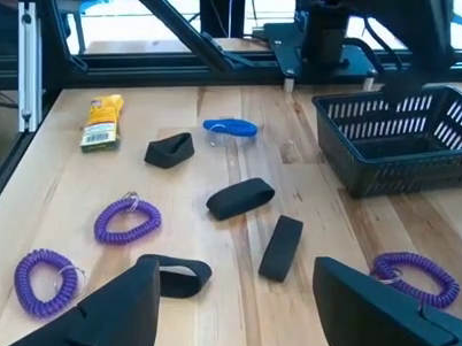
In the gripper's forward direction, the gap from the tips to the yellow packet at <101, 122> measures 32.4 cm.
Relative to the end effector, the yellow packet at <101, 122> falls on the left.
